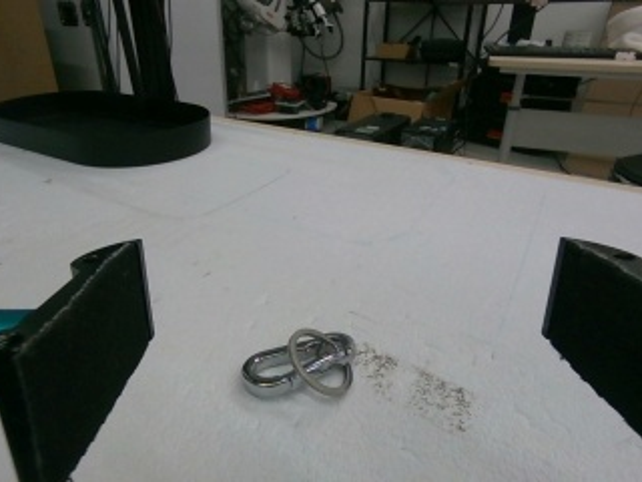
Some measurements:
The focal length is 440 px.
Operator: How distant is the carabiner near (x=297, y=366) from the spot at (x=85, y=37)?
Robot: 236.2 centimeters.
Operator: In this image, is the spot at (x=171, y=211) over 60 centimeters away from the camera? Write 1 for yes and 0 for no.
Robot: 0
Operator: In the actual world, the spot at (x=283, y=221) is how far from the spot at (x=231, y=276)?
Robot: 7.3 centimeters.
Operator: Distance of the spot at (x=476, y=239) relative to the spot at (x=27, y=298)?
Robot: 26.1 centimeters.
Operator: Give me the depth of the carabiner near (x=297, y=366).
Robot: 16.8 centimeters.
Operator: When you look at this picture and think about how far things are from the camera, which would you say is nearer, the spot at (x=231, y=276) or the spot at (x=283, y=221)?
Robot: The spot at (x=231, y=276).
